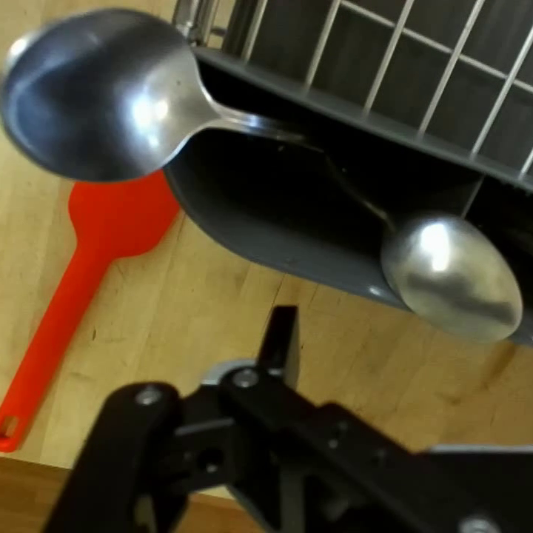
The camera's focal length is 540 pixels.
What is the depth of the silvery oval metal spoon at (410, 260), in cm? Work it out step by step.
Actual span ≈ 3.0 cm
Edges: (393, 288), (441, 212)
Span in pixels = √((441 - 393)² + (288 - 212)²) = 90 px
Distance from the camera = focal length × actual span / span in pixels = 540 × 3.0 / 90 = 18.0 cm
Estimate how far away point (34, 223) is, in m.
0.316
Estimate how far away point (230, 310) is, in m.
0.356
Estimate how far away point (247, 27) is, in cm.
24.4
